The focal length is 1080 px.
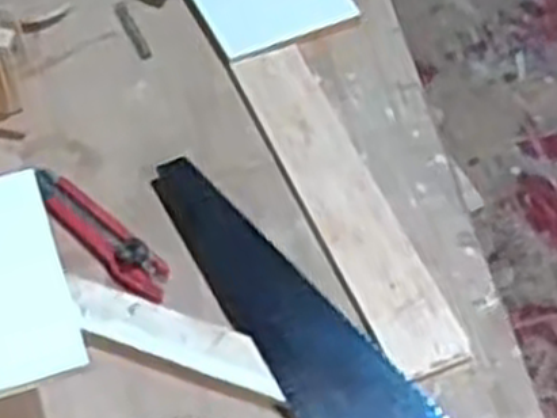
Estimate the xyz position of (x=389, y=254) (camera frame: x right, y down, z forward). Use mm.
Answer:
(86, 35, 835)

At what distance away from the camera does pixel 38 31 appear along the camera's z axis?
964 mm

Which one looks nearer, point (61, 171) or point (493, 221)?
point (61, 171)

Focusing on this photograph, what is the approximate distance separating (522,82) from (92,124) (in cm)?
103.6

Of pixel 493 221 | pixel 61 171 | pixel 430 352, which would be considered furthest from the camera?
pixel 493 221

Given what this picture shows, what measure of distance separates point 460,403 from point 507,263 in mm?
851

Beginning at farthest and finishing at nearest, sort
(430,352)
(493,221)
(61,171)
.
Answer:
(493,221) → (61,171) → (430,352)

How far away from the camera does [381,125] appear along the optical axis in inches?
36.22

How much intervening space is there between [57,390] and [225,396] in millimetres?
118

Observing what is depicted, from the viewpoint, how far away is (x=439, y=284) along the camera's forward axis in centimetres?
82.4

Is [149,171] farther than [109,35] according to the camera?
No

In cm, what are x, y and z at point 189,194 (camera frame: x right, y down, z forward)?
(-7.2, -1.1, 86.2)

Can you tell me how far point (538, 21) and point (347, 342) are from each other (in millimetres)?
1232

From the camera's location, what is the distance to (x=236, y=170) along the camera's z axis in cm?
87.4

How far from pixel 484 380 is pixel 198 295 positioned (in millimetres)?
219

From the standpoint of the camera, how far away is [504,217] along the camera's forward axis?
5.333 feet

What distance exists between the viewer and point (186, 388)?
763 millimetres

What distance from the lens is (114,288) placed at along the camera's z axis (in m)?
0.806

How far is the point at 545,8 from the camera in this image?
1898 millimetres

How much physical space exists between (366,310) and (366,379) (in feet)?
0.188

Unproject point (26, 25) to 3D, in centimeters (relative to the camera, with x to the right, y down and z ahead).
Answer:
(-22.7, -16.5, 96.7)

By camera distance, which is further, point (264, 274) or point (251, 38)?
point (251, 38)

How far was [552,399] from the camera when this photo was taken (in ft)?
4.648
